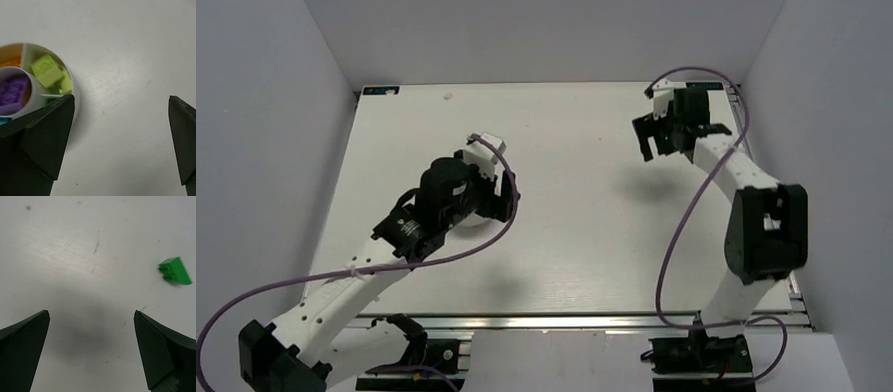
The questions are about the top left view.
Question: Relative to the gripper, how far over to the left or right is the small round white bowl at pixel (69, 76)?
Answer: 7.9 cm left.

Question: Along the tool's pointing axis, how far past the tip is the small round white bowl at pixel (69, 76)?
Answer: 10.0 cm.

